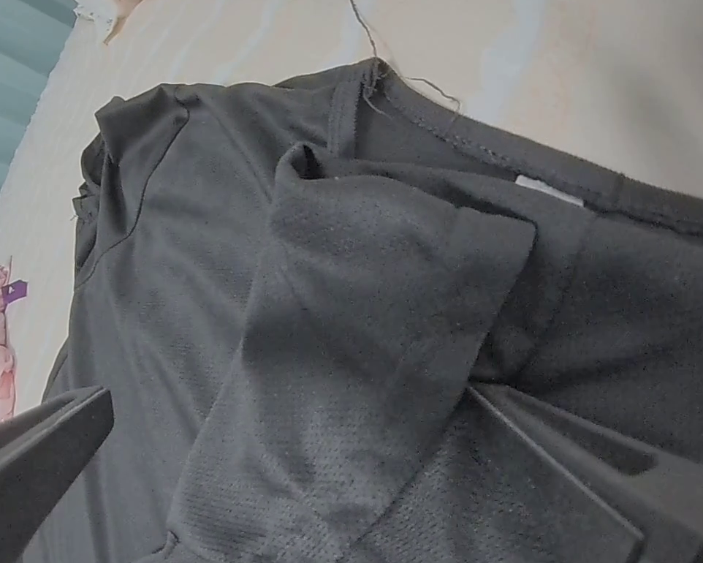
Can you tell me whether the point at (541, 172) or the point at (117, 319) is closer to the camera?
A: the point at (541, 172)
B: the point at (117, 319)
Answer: A
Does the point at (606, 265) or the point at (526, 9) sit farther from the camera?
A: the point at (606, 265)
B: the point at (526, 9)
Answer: B
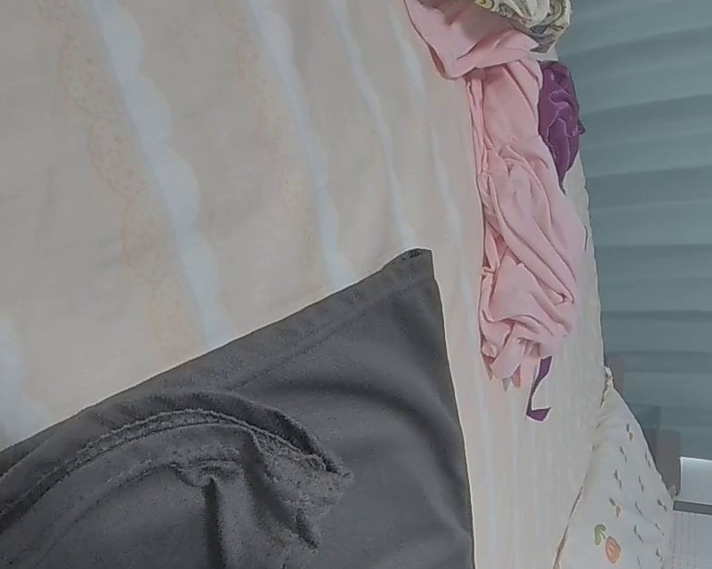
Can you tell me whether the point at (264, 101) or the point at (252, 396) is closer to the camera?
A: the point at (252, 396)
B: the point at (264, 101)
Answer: A
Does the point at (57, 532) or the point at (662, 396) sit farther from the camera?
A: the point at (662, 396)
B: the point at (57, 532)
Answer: A
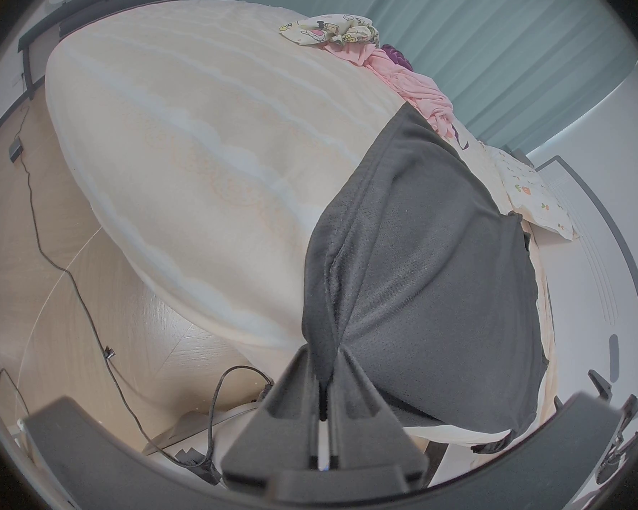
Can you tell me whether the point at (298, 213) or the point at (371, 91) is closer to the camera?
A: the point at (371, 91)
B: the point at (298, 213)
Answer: B
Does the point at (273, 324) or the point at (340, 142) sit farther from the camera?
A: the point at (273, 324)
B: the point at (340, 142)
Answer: B
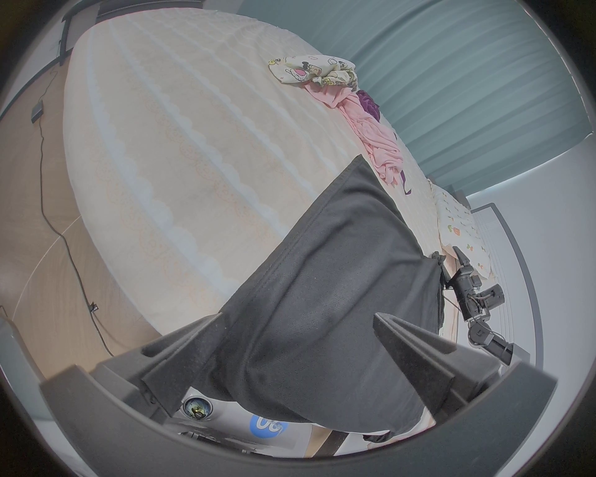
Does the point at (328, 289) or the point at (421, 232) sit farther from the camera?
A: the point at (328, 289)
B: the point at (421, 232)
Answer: B
